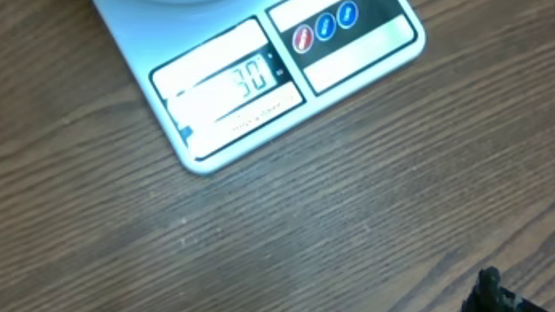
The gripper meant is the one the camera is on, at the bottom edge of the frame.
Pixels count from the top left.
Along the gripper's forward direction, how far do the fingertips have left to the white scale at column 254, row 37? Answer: That'd be 20.5 centimetres.
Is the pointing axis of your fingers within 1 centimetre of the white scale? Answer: Nope
